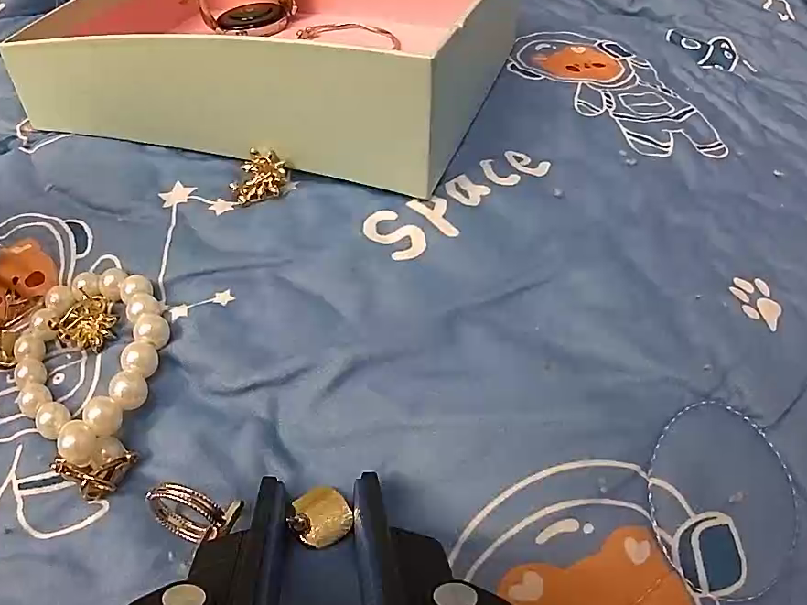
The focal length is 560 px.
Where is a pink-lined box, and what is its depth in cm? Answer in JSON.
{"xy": [127, 62], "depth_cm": 17.6}
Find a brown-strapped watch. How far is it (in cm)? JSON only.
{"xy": [254, 16], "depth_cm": 26.6}
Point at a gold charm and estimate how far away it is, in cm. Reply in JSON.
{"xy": [264, 174], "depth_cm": 18.1}
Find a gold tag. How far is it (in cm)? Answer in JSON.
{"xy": [320, 521], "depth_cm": 11.4}
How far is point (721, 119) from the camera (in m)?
0.19
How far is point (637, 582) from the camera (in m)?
0.10
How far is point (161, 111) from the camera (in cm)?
18.9
